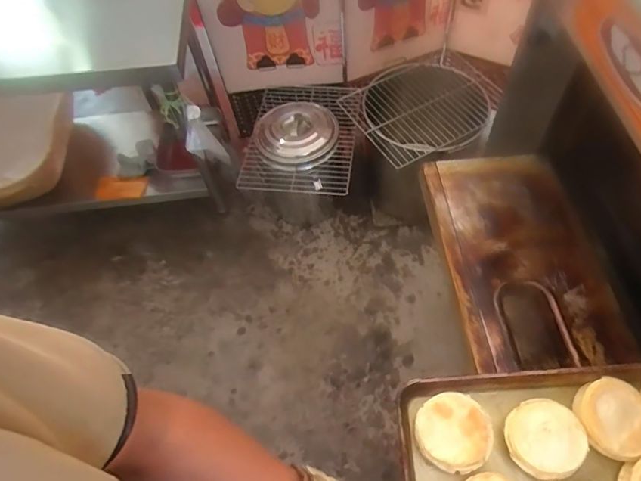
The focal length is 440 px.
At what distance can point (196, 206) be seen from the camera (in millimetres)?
1915

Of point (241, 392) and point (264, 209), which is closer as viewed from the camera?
point (241, 392)

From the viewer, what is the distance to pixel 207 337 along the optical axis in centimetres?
167.9

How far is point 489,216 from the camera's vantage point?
32.33 inches

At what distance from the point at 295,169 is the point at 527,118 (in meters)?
0.900

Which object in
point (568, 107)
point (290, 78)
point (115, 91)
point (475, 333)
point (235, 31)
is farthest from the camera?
point (115, 91)

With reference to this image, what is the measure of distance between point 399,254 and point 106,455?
1579mm

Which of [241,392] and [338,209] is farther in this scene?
[338,209]

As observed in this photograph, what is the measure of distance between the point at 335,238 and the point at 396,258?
277 millimetres

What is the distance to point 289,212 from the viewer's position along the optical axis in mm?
1988

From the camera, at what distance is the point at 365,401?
1.522m

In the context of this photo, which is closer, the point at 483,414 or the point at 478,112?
the point at 483,414

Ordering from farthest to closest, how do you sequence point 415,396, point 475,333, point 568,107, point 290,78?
point 290,78, point 568,107, point 475,333, point 415,396

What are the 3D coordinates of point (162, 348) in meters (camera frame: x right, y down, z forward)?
(-0.577, 0.397, 1.686)

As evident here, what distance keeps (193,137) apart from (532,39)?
42.67 inches

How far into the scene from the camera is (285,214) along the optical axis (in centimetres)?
199.0

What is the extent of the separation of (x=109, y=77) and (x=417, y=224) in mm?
1225

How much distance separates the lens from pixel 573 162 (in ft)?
2.755

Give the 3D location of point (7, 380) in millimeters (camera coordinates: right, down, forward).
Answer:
(-179, 81, 272)

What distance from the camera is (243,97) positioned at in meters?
1.981

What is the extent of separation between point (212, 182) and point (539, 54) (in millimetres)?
1419

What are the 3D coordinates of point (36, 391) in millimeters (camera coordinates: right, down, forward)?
(-173, 93, 289)

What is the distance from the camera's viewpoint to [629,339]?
673mm
